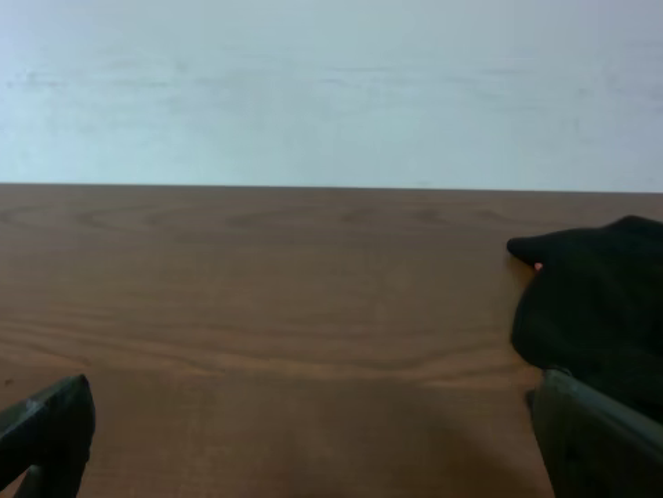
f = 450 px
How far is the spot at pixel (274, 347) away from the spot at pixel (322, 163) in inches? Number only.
12.5
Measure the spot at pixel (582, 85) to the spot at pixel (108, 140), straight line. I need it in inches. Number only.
23.8
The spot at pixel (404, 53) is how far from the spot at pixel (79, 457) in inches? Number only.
21.0
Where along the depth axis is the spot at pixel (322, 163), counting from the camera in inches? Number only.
23.7
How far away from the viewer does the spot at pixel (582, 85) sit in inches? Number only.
21.2
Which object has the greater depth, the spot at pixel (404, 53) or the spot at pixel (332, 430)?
spot at pixel (404, 53)
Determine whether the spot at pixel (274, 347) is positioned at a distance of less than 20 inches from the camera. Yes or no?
Yes.
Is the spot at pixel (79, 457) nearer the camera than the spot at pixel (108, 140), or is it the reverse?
spot at pixel (79, 457)
